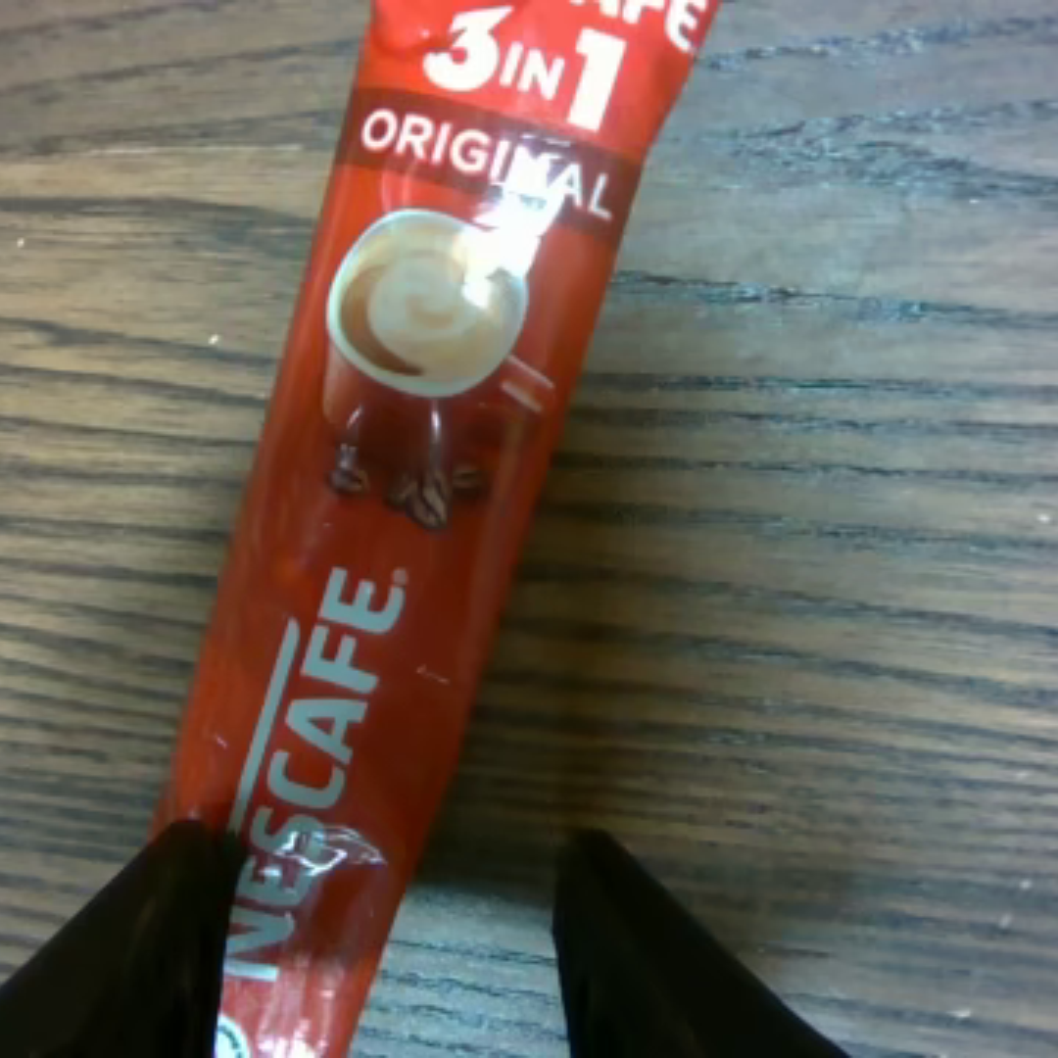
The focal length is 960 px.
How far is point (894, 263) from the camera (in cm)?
9.2
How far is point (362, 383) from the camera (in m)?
0.089
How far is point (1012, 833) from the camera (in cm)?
9.4
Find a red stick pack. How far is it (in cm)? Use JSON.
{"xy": [512, 92], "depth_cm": 8.5}
